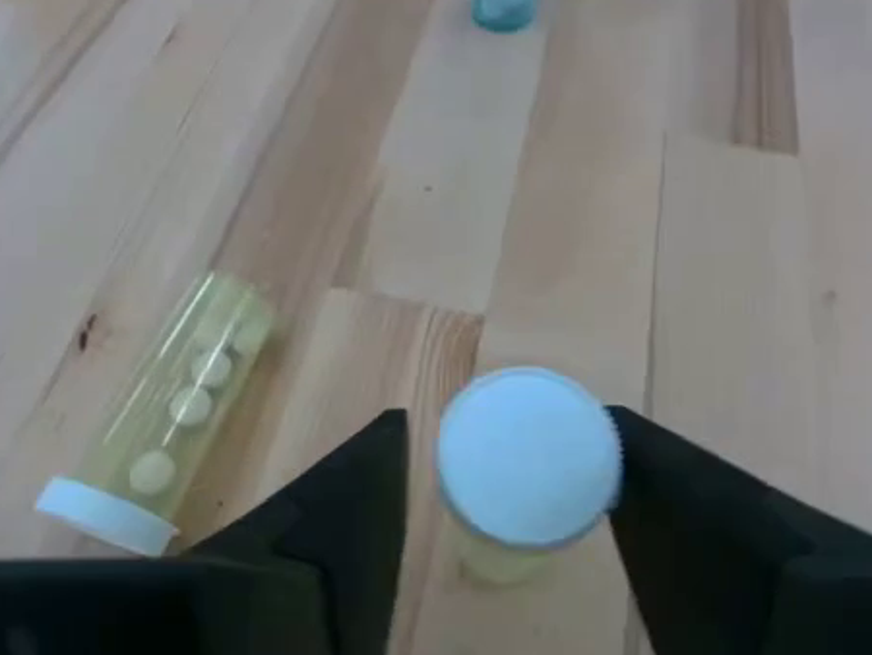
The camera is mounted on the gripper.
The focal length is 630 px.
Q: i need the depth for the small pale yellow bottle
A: Its depth is about 9 cm.
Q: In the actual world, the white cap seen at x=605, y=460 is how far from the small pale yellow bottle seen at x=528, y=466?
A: Looks like 1 cm.
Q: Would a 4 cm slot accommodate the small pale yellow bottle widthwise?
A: Yes
